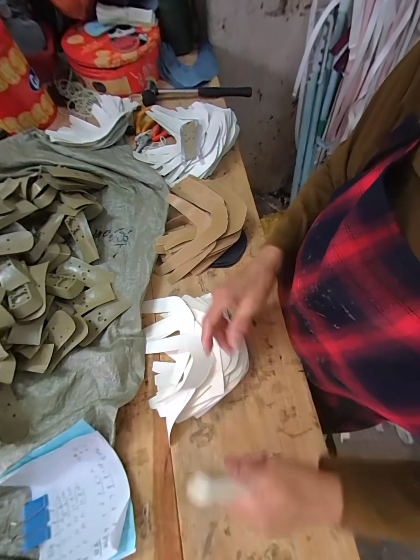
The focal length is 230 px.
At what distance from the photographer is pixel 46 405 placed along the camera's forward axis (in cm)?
37.1

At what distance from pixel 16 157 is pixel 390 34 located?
990mm

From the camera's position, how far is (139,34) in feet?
1.815

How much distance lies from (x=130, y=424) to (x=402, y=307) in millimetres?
398

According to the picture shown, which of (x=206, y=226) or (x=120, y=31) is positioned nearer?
(x=206, y=226)

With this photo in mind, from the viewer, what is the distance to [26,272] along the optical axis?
15.44 inches

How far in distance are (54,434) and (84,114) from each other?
695mm

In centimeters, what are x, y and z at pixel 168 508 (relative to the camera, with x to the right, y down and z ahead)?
(-6.1, 33.3, 33.4)

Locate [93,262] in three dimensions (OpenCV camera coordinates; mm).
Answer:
(-225, -35, 446)

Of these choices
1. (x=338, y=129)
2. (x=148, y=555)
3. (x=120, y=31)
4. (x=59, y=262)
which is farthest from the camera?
(x=338, y=129)

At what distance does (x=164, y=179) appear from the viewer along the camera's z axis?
0.507 metres

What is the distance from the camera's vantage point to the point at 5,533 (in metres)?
0.324

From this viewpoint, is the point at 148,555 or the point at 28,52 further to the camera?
the point at 28,52

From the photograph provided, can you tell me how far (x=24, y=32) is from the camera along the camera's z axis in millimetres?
545

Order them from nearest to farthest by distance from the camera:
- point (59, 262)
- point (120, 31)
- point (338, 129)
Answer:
point (59, 262), point (120, 31), point (338, 129)

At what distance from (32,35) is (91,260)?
23.11 inches

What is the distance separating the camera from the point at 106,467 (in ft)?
1.121

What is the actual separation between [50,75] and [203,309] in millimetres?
783

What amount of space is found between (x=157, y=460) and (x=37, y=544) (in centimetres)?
17.9

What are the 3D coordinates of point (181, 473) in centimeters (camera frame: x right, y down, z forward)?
(-4.3, 29.2, 34.7)

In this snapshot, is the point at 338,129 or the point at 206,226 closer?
the point at 206,226

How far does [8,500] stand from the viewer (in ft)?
1.124

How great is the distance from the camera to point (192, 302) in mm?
410
